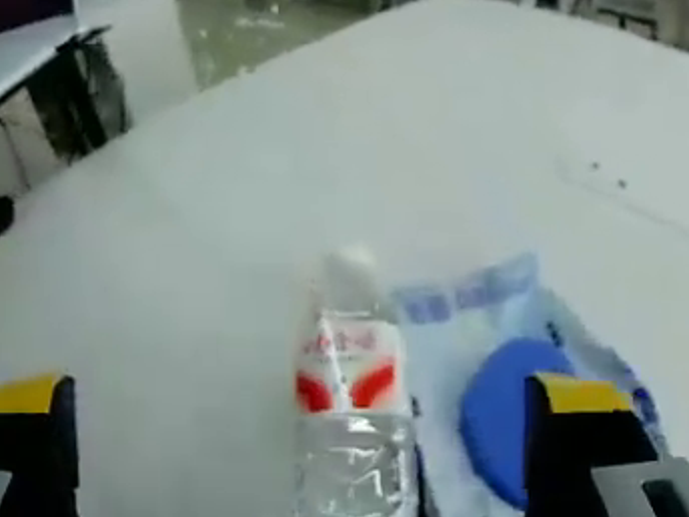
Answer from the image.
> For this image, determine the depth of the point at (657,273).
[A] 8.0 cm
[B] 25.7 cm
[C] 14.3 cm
[B]
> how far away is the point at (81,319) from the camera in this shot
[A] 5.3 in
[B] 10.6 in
[B]
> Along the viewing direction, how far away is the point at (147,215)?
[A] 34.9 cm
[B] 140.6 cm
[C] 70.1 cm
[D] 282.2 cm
[A]
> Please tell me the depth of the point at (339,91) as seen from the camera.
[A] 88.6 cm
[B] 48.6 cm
[B]
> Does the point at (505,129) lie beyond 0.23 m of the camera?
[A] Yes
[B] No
[A]
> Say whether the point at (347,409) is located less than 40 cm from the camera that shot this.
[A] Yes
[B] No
[A]
